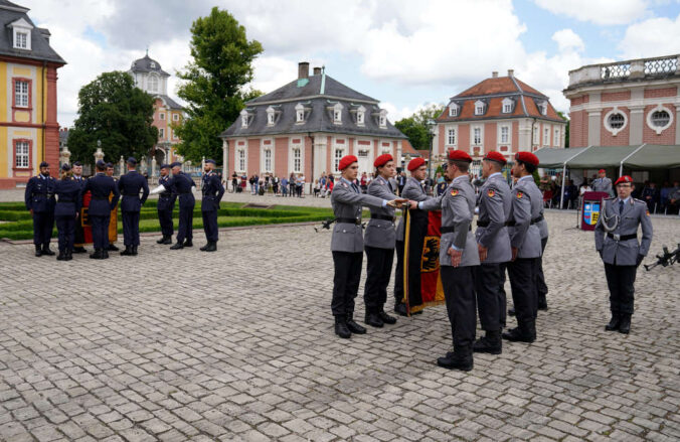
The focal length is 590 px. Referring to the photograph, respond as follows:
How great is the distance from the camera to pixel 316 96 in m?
45.7

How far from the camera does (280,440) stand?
3.87 meters

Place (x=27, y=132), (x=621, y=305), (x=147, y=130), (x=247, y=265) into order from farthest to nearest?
1. (x=147, y=130)
2. (x=27, y=132)
3. (x=247, y=265)
4. (x=621, y=305)

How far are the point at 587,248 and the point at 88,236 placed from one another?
36.8 ft

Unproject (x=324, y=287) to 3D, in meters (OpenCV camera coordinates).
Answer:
(-0.24, 1.01, 9.05)

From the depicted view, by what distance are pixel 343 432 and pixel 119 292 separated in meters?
5.39

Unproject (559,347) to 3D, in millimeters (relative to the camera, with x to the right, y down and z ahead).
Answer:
(2257, 1302, 6102)

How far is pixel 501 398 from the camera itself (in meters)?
4.68

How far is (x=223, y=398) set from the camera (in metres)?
4.59

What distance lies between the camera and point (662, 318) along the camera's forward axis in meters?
7.39

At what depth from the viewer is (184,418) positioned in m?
4.20

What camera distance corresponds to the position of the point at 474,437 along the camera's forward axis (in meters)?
3.98

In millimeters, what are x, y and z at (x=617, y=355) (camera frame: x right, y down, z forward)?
(2726, 1326, 5844)

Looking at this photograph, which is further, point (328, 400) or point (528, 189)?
point (528, 189)

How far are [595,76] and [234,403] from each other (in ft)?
105

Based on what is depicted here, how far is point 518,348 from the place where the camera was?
6.07 meters

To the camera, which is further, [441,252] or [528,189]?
[528,189]

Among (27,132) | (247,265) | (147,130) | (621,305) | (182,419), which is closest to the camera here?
(182,419)

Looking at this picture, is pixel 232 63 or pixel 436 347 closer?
pixel 436 347

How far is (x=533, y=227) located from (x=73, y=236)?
855 centimetres

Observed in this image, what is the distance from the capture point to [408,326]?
6910 mm

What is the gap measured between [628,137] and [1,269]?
2974 cm

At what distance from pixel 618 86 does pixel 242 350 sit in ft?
98.6
